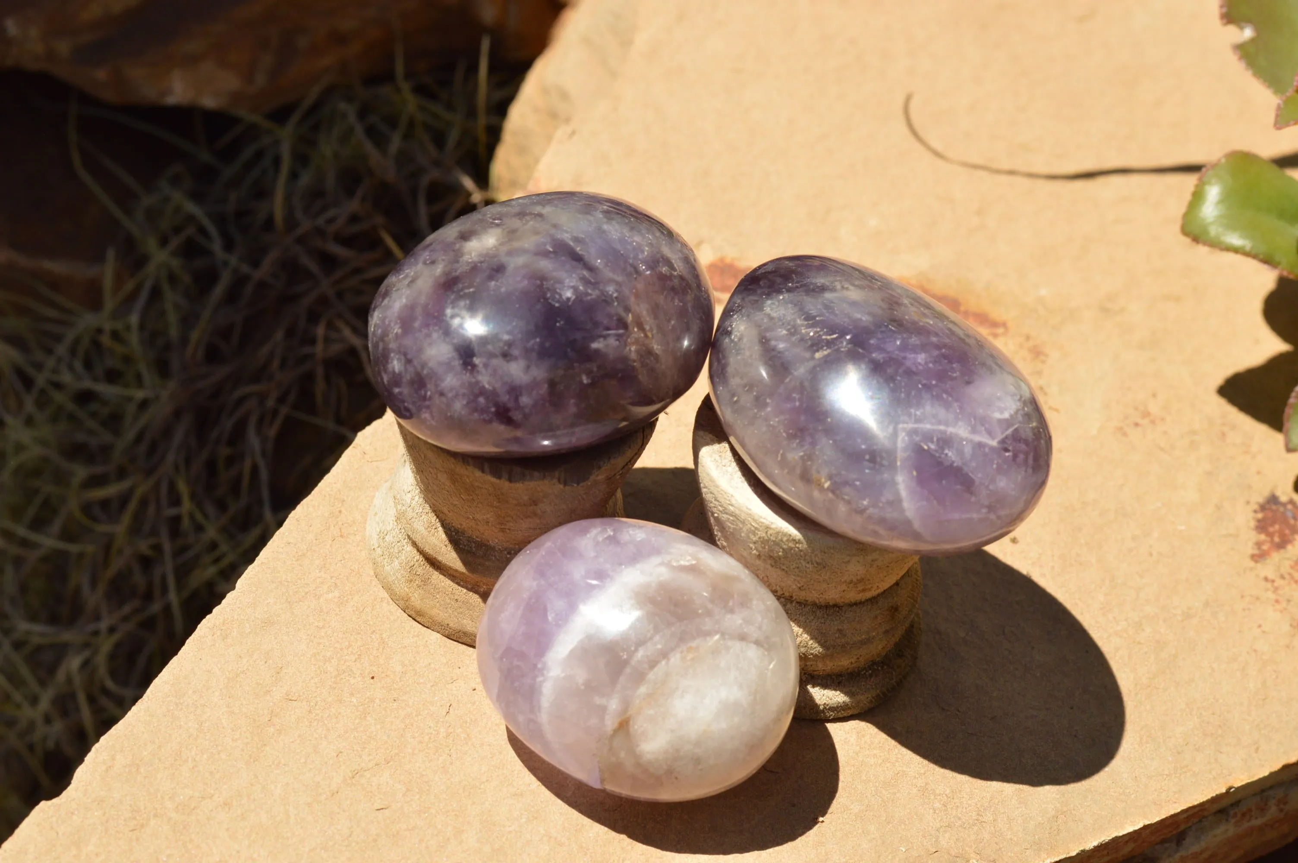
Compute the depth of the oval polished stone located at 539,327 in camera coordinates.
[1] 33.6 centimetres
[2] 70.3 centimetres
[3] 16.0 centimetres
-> 1
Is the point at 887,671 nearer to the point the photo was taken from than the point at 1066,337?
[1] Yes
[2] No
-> 1
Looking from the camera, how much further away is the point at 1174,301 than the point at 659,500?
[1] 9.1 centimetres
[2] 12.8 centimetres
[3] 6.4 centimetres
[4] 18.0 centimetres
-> 3
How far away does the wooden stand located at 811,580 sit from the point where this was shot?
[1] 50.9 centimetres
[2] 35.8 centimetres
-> 2
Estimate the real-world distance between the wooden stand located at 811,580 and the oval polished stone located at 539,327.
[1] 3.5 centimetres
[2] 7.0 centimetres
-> 2
